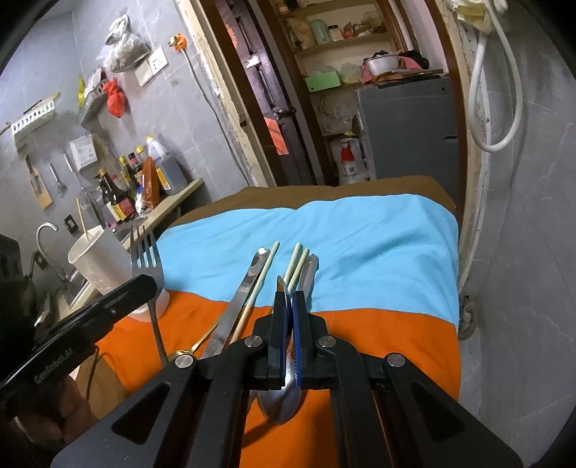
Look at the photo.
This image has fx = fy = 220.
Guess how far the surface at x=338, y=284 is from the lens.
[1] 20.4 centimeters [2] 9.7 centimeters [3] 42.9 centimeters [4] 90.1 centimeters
1

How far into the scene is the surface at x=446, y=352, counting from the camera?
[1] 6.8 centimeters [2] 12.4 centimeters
2

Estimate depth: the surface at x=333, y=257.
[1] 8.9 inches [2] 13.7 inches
1

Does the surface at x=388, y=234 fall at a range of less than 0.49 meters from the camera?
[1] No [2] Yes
2

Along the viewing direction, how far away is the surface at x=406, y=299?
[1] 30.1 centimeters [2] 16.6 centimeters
2

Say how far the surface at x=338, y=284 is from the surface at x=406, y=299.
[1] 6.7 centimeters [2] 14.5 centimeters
1

